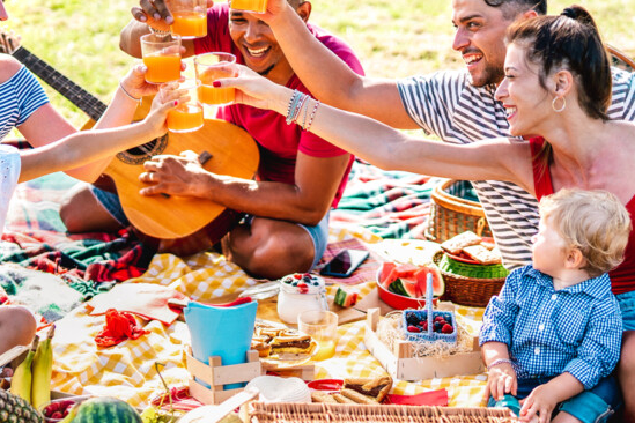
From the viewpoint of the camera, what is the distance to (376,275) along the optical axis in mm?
4829

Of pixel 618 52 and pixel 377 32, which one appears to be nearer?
pixel 618 52

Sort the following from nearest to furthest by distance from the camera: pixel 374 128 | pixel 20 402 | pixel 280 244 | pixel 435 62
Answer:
pixel 20 402 → pixel 374 128 → pixel 280 244 → pixel 435 62

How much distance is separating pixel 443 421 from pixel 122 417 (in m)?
1.01

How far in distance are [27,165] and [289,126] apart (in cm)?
148

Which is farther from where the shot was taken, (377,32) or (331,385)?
(377,32)

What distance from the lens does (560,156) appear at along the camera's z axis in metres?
3.65

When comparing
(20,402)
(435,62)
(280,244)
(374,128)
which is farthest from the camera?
(435,62)

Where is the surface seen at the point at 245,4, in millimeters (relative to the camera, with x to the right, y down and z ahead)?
(-312, -903, 3972)

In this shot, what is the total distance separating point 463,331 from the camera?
408cm

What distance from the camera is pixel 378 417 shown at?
9.43ft

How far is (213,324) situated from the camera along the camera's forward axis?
11.7 feet

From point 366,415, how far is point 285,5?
208 cm

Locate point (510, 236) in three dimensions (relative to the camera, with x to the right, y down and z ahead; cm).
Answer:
(87, 11, 415)

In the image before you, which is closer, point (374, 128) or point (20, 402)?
point (20, 402)

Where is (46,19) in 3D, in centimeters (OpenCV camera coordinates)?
(-303, -216, 1018)

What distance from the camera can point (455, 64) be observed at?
9.33 meters

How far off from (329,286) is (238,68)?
146cm

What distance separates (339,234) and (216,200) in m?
0.89

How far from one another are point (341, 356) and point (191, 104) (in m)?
1.32

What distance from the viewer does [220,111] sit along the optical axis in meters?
5.44

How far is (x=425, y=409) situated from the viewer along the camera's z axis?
2.92m

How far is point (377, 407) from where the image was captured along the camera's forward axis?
292 centimetres
